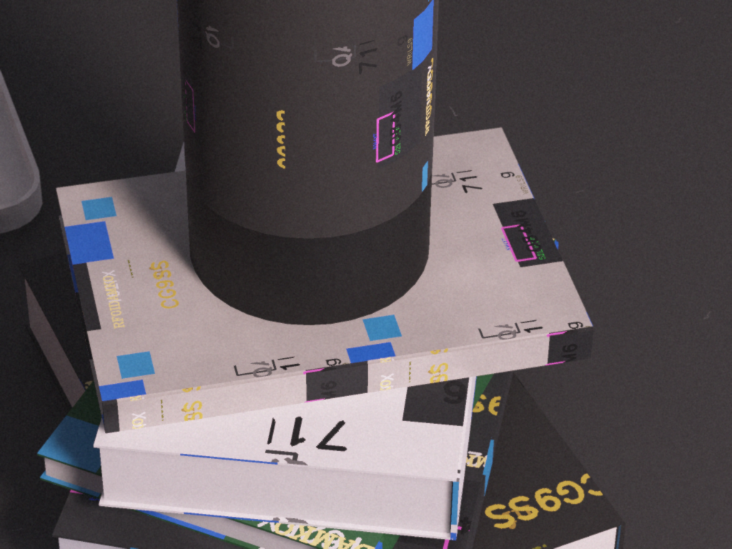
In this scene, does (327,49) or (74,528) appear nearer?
(327,49)

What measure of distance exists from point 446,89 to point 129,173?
0.523 feet

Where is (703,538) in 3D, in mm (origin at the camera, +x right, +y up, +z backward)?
(129, -101, -889)

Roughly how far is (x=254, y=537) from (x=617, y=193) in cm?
30.5

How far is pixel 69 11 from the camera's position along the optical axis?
115.2 cm

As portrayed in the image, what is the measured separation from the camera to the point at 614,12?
1.156m

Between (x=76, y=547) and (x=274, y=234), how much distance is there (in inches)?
5.35

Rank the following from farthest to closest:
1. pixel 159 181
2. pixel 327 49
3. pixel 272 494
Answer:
pixel 159 181, pixel 272 494, pixel 327 49

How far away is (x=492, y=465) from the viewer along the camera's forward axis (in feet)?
2.853

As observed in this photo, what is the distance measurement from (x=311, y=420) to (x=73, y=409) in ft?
0.325

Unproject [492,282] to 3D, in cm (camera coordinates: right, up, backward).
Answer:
(4.5, -0.3, -84.1)

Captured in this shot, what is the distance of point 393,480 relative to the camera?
793mm

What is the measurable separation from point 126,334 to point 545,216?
0.906 ft

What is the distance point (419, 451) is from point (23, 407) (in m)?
0.212

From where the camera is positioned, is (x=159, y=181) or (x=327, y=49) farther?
(x=159, y=181)

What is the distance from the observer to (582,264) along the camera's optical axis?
1010 mm

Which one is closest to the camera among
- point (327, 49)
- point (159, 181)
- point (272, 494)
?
point (327, 49)

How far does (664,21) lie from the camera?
45.30 inches

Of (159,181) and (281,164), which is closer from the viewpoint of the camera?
(281,164)

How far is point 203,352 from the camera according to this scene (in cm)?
81.1

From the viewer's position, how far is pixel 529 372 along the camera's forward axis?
959mm

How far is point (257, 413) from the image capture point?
0.809m

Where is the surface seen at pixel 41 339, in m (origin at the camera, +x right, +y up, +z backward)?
(-0.134, -0.027, -0.960)
